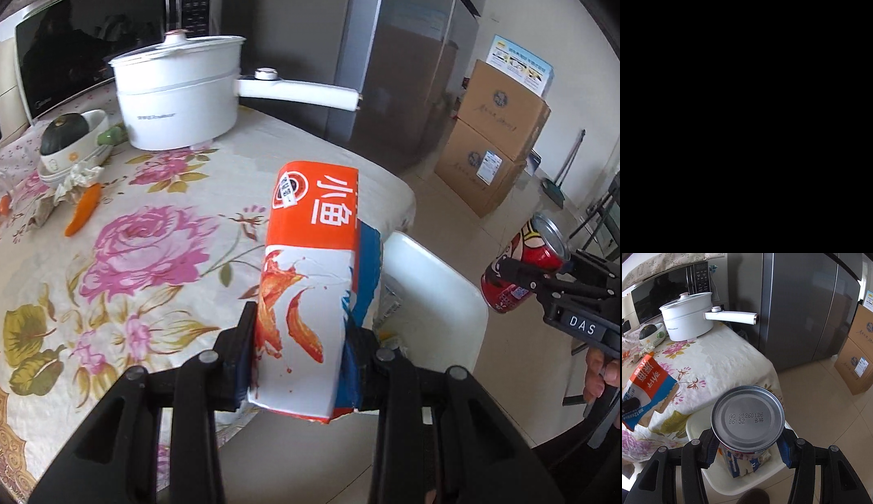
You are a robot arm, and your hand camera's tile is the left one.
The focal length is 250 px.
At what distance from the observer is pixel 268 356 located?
0.294 ft

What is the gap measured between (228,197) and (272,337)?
24.1 centimetres

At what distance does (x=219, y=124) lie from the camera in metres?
0.355

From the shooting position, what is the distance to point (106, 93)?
1.060ft

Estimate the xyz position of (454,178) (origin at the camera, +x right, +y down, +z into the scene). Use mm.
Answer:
(649, -321, 949)

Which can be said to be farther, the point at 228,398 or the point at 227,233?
the point at 227,233

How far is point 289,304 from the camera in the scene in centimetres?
9.5

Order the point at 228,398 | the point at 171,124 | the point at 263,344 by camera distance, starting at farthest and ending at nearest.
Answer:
1. the point at 171,124
2. the point at 263,344
3. the point at 228,398

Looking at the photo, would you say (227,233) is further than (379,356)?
Yes

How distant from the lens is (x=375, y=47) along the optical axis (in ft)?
1.145

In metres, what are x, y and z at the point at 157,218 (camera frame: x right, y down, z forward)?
(-0.180, -0.038, 0.256)

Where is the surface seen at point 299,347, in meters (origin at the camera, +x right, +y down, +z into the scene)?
(-0.004, 0.036, 0.090)

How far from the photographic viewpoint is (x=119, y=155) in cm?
32.8

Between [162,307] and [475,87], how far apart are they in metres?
1.172

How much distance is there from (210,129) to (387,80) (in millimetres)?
397

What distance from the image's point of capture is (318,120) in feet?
1.801

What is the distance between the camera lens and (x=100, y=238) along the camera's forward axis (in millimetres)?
225

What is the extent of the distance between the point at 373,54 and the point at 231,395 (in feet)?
1.763

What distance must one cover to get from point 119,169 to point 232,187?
21.3cm

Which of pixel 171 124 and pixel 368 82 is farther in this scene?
pixel 368 82

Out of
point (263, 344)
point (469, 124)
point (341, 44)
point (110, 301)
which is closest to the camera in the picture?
point (263, 344)

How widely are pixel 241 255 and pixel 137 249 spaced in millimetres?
120

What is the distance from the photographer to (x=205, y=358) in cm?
7.4
